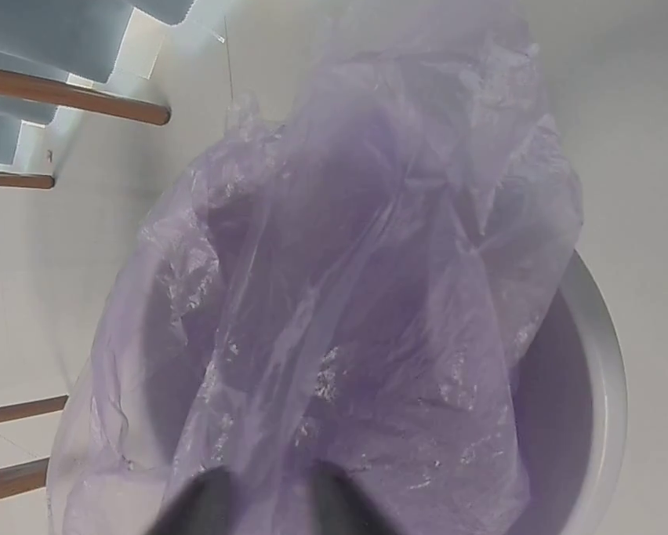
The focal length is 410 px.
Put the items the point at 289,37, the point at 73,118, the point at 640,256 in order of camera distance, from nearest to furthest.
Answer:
the point at 640,256, the point at 289,37, the point at 73,118

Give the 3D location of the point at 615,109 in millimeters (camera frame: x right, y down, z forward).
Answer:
(236, -129, 294)

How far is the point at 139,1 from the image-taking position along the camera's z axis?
38.2 centimetres

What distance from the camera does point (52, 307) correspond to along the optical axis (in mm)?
655

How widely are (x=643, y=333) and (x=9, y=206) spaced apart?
110.9 cm

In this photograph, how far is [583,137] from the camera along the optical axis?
1.013 ft

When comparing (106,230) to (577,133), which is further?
(106,230)

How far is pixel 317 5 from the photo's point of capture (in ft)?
1.308

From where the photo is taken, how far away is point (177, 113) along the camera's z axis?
493 millimetres

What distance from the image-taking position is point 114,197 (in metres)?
0.558

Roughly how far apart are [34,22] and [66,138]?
0.945ft

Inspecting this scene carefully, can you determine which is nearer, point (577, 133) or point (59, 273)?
point (577, 133)

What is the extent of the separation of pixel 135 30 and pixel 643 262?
70.4cm

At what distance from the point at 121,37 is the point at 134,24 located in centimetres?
6.6

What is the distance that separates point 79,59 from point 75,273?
1.156 feet

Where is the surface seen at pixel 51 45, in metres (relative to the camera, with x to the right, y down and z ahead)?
(-0.363, -0.297, 0.415)

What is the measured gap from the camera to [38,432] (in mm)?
678

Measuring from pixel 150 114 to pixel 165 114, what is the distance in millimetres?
27

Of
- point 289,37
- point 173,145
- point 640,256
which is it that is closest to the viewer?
point 640,256

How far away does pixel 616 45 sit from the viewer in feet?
0.933

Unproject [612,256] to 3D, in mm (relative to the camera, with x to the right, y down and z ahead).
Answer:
(231, -10, 306)

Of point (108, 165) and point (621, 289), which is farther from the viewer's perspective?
point (108, 165)

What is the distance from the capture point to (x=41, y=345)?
26.94 inches
